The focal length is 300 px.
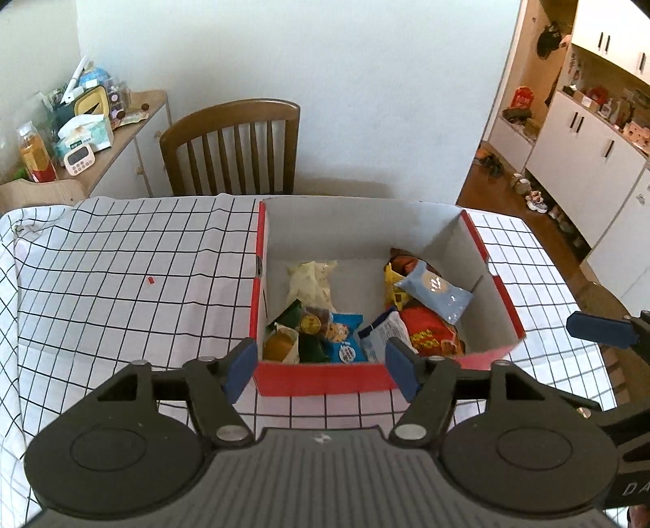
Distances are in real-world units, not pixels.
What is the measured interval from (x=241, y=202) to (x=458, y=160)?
1.103 m

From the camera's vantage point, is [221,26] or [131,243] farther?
[221,26]

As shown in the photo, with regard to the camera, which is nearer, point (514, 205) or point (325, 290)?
point (325, 290)

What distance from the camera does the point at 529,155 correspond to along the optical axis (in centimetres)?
203.6

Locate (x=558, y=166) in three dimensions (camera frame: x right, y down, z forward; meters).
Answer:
(1.839, -0.813, 1.730)

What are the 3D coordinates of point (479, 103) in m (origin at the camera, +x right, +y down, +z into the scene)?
(0.654, -0.691, 0.997)

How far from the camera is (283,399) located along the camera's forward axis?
0.316m

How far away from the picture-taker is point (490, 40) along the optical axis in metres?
0.765

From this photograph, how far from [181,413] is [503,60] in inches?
56.33

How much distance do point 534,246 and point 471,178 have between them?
6.610 feet

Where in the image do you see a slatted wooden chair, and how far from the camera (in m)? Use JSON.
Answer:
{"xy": [232, 142], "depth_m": 0.900}

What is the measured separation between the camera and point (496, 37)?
2.463 feet

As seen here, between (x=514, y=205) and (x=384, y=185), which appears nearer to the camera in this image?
(x=384, y=185)

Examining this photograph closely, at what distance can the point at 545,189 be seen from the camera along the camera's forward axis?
1.960 m

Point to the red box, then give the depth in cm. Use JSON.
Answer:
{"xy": [325, 380], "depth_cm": 27.2}

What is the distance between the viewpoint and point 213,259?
0.436 metres

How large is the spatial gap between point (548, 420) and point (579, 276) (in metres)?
2.370

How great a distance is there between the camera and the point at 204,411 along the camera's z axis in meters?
0.066

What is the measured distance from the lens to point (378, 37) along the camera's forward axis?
2.625 ft

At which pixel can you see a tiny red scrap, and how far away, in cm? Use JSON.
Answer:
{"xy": [151, 280], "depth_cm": 39.7}
